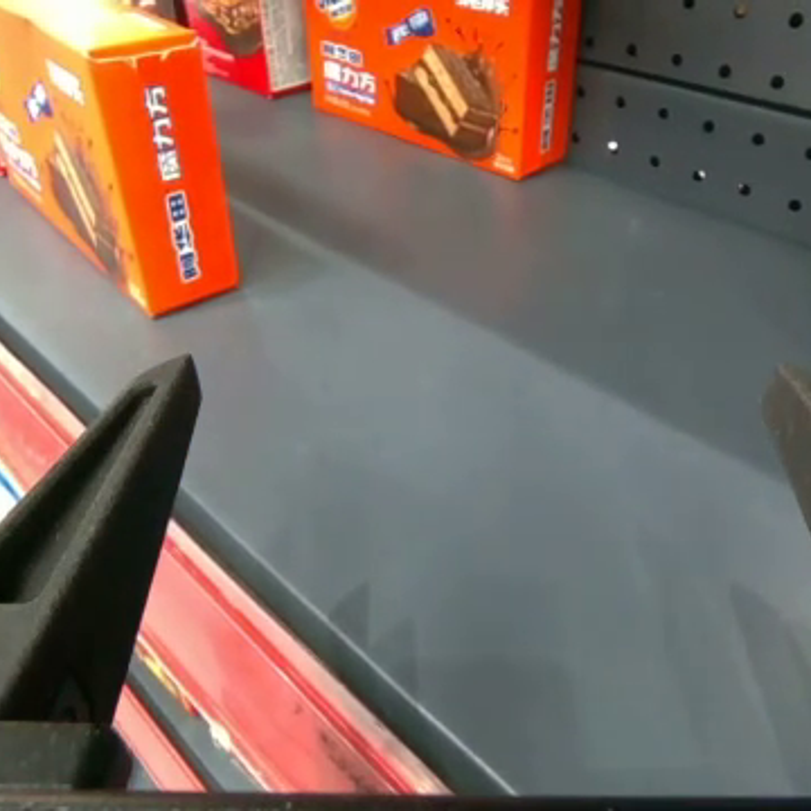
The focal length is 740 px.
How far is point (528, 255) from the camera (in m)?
0.355
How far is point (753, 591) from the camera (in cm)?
20.0
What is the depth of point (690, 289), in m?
0.333
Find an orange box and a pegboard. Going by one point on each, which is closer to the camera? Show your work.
Orange box: pixel (100, 158), depth ≈ 28.4 cm
Pegboard: pixel (733, 136), depth ≈ 39.3 cm
Comparison: 28.4 < 39.3
Answer: orange box
